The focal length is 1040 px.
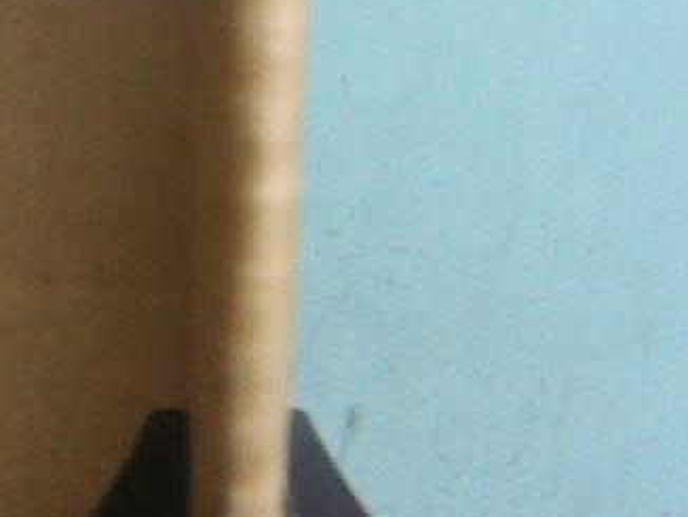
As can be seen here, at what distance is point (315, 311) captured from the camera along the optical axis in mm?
428

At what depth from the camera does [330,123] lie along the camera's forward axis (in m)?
0.45

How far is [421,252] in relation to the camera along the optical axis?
0.45 metres

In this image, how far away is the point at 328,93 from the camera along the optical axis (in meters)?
0.45

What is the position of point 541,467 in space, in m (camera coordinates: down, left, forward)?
(0.083, -0.078, 0.436)

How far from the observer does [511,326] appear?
44.7 centimetres

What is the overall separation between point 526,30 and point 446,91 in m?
0.05

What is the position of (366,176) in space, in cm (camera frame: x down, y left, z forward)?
(-3.5, -0.9, 44.8)

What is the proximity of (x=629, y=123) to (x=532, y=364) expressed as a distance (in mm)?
122

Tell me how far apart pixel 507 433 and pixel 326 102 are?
0.514 ft

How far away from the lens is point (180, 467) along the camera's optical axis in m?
0.10

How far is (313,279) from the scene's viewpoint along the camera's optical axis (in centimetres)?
43.1

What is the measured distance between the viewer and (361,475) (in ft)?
1.36

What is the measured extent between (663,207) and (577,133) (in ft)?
0.16

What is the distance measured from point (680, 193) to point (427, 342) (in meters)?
0.14

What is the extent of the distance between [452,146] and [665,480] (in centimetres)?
16.0

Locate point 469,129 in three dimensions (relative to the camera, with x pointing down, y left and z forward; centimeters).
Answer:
(-5.7, -5.5, 46.6)

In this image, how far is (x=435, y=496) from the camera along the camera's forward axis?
422mm
